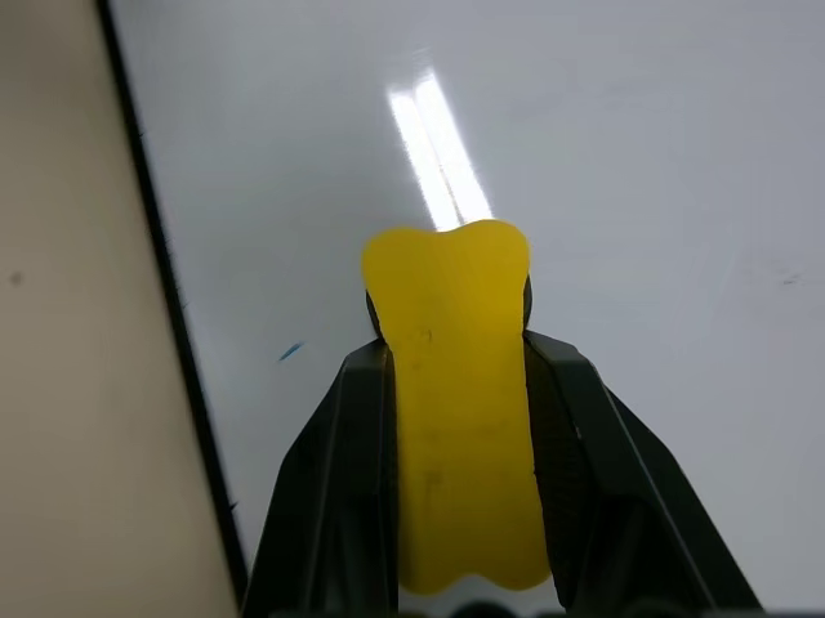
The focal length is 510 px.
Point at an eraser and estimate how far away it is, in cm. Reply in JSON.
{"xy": [455, 385], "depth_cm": 8.9}
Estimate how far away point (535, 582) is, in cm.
7.9
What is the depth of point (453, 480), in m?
0.081
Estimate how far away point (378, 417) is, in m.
0.070
